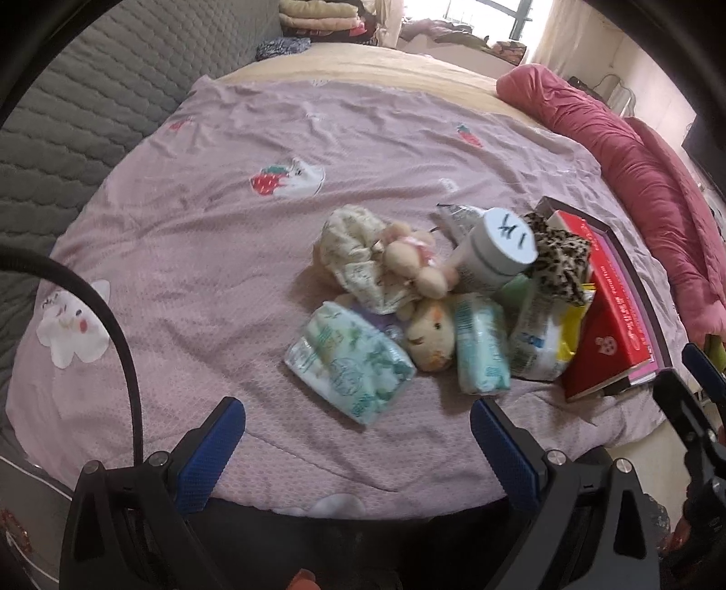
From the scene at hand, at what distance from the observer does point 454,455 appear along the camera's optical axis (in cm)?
18.6

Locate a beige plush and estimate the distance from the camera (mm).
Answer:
[413,261], 179 mm

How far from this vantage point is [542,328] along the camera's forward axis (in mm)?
202

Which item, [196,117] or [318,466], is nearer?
[318,466]

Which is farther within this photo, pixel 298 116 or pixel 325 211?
pixel 298 116

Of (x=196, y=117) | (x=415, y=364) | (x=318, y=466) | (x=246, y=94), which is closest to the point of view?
(x=318, y=466)

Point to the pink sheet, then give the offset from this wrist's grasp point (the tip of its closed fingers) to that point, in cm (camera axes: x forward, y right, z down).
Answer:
[204, 236], offset (10.7, -15.3, -11.4)

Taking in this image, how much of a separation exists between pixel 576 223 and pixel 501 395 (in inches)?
7.92

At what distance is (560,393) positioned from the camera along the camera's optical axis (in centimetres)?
21.4

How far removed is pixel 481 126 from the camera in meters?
0.49

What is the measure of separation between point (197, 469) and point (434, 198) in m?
0.35

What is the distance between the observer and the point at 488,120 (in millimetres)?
516

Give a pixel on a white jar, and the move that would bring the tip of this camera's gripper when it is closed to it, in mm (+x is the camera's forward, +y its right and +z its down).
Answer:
(499, 245), offset (30, 91, -81)

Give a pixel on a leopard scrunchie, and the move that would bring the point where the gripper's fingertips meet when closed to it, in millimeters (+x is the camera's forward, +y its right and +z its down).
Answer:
[561,254], offset (26, 144, -79)

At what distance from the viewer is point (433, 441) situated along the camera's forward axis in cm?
18.7

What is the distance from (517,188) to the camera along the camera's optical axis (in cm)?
36.6

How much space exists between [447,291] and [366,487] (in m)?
0.15

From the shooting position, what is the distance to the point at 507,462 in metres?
0.07

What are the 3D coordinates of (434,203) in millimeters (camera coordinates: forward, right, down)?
(315, 92, -140)

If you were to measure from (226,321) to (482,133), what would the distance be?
1.997 feet

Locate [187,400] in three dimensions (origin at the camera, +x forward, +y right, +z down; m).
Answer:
(0.168, -0.125, 0.061)

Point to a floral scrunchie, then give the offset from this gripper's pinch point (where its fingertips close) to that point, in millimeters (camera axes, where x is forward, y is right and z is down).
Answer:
(350, 241), offset (53, -6, -86)

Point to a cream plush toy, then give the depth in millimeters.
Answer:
(431, 338), 189 millimeters
